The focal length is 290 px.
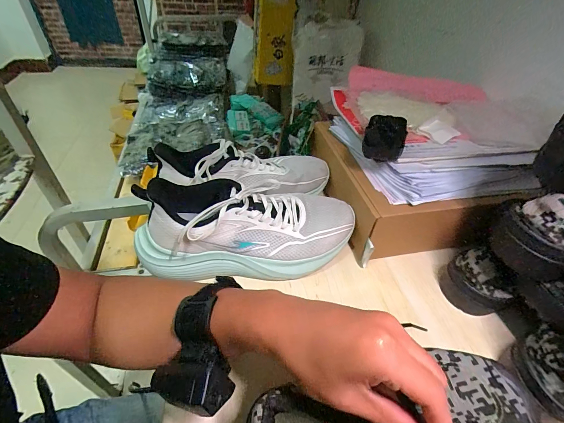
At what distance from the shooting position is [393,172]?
0.399 meters

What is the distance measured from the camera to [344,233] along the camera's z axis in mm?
382

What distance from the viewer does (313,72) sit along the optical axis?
39.12 inches

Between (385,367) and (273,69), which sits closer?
(385,367)

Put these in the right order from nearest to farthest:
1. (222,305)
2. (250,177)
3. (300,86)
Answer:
(222,305) → (250,177) → (300,86)

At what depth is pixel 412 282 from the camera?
1.287 feet

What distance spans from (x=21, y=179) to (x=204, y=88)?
108.1cm

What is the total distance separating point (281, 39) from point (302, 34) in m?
0.146

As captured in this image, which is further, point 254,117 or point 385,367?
point 254,117

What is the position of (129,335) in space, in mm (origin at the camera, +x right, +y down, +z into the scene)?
(-143, 116, 270)

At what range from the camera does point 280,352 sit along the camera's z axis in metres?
0.203

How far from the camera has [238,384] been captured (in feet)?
0.930

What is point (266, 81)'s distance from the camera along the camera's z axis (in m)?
1.243

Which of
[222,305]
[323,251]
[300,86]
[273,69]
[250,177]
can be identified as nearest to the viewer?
[222,305]

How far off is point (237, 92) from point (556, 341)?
1.577m

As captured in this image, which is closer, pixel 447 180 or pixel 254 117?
pixel 447 180

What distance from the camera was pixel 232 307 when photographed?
0.800 feet

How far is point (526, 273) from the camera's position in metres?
0.302

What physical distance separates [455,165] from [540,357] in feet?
0.793

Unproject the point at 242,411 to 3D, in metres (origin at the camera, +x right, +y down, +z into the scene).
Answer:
(-0.037, 0.188, 0.272)

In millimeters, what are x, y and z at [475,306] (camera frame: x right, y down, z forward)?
(232, 114, 346)

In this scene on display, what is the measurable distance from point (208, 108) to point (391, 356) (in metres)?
1.417

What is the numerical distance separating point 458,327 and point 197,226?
33.4 cm
